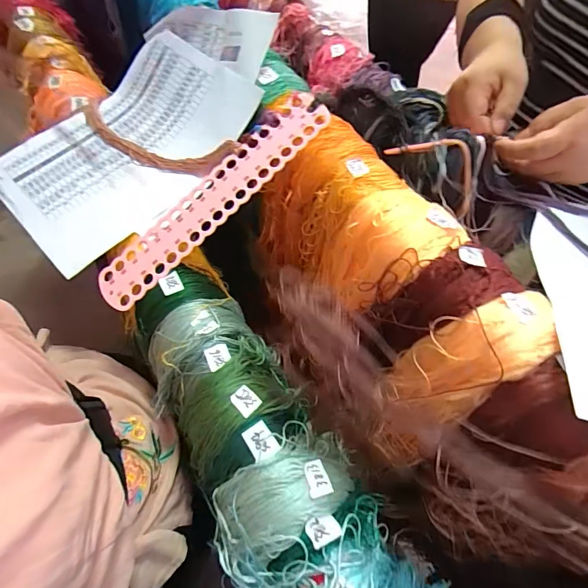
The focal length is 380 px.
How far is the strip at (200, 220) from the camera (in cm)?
40.2
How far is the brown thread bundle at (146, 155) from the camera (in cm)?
46.7
